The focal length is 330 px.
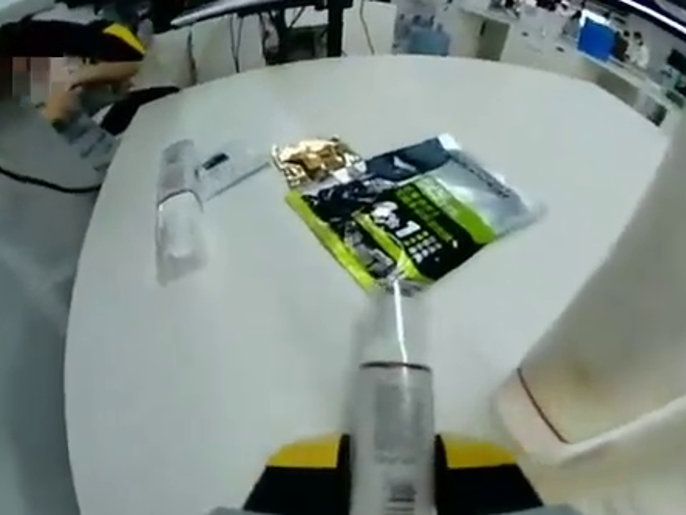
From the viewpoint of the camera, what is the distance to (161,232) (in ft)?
0.58

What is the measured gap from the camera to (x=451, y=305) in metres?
0.16

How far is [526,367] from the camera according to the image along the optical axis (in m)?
0.10

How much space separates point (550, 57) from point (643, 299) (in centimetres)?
279.3

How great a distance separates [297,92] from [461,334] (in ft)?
1.15

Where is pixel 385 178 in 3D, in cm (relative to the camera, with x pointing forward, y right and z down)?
(22.8, 2.9, -5.7)

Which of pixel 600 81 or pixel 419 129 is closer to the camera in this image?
pixel 419 129

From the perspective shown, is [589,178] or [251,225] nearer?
[251,225]

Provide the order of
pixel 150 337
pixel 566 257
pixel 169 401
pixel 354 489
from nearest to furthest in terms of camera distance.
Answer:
pixel 354 489, pixel 169 401, pixel 150 337, pixel 566 257

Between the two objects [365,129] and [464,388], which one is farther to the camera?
[365,129]

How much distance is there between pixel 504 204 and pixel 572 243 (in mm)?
58

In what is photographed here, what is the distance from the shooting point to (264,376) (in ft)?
0.45

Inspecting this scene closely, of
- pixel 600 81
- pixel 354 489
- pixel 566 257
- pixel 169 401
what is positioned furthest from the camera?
pixel 600 81

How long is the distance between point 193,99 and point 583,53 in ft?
8.68

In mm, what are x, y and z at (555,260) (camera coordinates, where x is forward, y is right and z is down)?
(179, 137, -1)

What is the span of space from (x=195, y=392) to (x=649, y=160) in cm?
62.9

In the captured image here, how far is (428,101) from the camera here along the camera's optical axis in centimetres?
34.7

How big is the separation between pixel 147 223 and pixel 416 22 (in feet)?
12.13

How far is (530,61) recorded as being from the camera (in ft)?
6.48

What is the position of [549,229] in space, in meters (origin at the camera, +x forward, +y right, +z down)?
(0.198, 0.146, -0.024)

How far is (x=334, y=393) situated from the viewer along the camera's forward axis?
131 millimetres

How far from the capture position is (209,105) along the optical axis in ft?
1.18

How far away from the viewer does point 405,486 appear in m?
0.08
